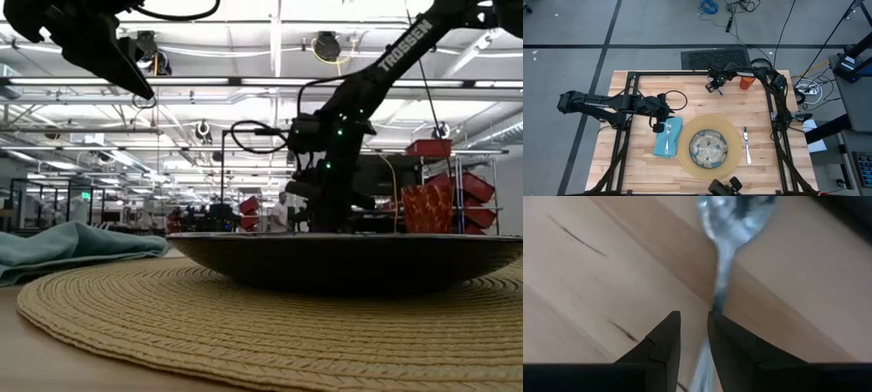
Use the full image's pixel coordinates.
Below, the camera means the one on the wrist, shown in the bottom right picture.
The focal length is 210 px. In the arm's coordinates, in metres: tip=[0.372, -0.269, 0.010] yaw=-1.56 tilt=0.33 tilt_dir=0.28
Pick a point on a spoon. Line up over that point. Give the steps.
Spoon: pixel (734, 205)
Where the gripper would land: (693, 313)
Error right in the image ~ 0.022 m
Error up in the image ~ 0.061 m
Image right, in the arm's axes = (cos(yaw), sin(yaw)) = (cos(-1.56), sin(-1.56)) = (0.011, -1.000)
Image up, in the arm's axes = (-sin(yaw), cos(yaw)) = (1.000, 0.011)
Move = error right * image right + error up * image up = 0.022 * (0.011, -1.000) + 0.061 * (1.000, 0.011) = (0.061, -0.021) m
New position = tip + move = (0.372, -0.269) + (0.061, -0.021) = (0.433, -0.290) m
Length of the move = sqrt(0.061**2 + (-0.021)**2) = 0.065 m
Lined up to begin with (within 0.02 m)? 0.065 >= 0.02, so no
